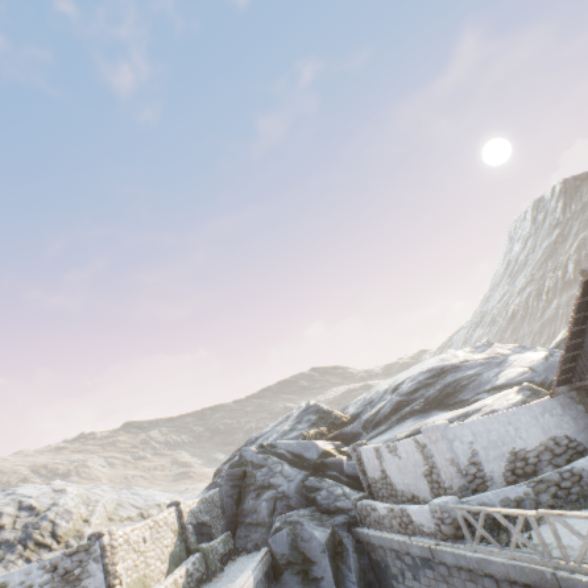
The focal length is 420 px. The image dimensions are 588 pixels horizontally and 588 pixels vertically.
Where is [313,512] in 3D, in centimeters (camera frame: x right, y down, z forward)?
(78, 999, 1879)

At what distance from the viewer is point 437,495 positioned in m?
14.2

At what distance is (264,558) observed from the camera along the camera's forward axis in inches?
680

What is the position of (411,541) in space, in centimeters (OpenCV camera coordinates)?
(375, 811, 1377)

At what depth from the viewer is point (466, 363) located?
30380 mm

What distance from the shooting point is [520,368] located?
26755 millimetres

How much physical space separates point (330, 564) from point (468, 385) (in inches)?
614

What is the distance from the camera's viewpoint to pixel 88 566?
12158 millimetres

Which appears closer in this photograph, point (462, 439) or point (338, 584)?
point (462, 439)

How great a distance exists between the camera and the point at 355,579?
1620cm

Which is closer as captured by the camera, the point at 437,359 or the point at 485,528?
the point at 485,528

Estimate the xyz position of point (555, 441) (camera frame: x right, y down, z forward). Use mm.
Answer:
(8271, 4810, 14231)

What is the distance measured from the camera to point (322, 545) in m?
17.1

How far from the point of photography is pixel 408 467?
1553cm

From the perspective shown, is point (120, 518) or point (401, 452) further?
point (120, 518)

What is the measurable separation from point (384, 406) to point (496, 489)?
52.8 ft

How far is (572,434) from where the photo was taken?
47.2 feet

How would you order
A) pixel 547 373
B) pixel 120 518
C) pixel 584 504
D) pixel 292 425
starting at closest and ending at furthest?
pixel 584 504 < pixel 120 518 < pixel 547 373 < pixel 292 425

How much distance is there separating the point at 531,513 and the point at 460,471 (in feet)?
14.3

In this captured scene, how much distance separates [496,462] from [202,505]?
47.7 ft

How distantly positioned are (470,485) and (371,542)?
17.9 feet

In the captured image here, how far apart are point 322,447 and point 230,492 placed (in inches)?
218

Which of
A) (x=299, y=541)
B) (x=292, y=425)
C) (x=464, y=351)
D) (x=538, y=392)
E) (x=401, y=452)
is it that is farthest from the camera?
(x=464, y=351)
